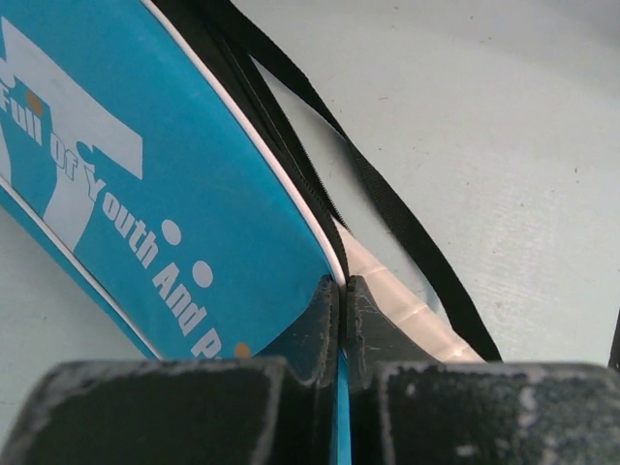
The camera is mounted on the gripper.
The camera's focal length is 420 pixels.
camera depth of the surface at (499, 169):
294 mm
farther from camera (the surface at (443, 65) vs the surface at (203, 245)):
the surface at (443, 65)
estimated depth of the surface at (554, 195):
291 mm
the surface at (593, 174) depth:
293 mm
farthest of the surface at (171, 313) and the surface at (467, 335):
the surface at (467, 335)
